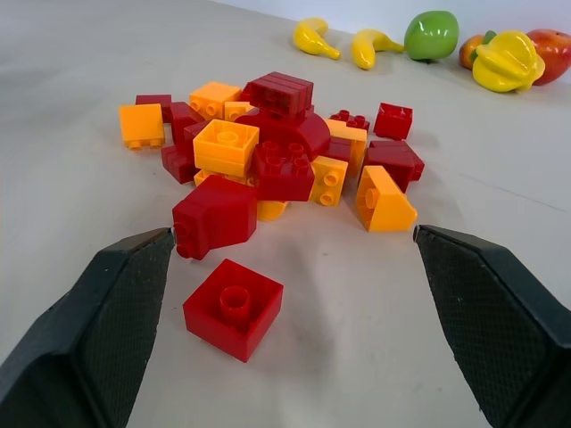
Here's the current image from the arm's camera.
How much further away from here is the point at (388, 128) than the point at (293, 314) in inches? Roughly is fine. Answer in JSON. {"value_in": 5}
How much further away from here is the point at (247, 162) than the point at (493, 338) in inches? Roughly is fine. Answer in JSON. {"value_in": 5}
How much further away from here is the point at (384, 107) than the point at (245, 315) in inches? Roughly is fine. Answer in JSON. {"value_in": 7}
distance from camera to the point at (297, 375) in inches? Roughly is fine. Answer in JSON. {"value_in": 6}
